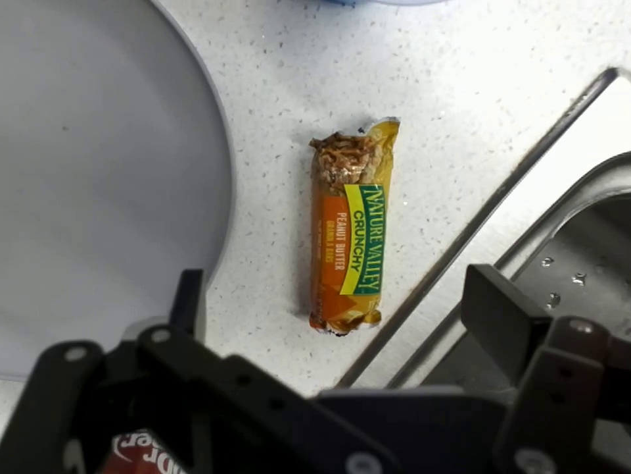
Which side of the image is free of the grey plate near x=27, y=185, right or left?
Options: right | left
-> right
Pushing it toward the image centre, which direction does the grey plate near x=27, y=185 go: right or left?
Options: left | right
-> right
